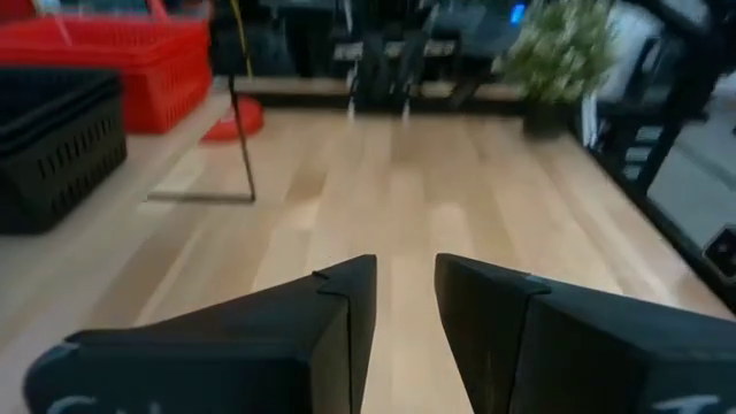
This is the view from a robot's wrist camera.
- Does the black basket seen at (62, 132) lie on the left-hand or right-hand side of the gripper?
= left
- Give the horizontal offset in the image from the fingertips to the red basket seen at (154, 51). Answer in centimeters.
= 17.5 to the left
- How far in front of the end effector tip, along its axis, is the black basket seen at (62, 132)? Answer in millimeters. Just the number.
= 111
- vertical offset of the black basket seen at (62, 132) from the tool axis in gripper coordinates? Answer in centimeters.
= 2.6 up
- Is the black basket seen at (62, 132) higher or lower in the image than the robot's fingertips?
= higher
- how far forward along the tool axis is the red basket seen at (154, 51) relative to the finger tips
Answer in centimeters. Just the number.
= 20.7
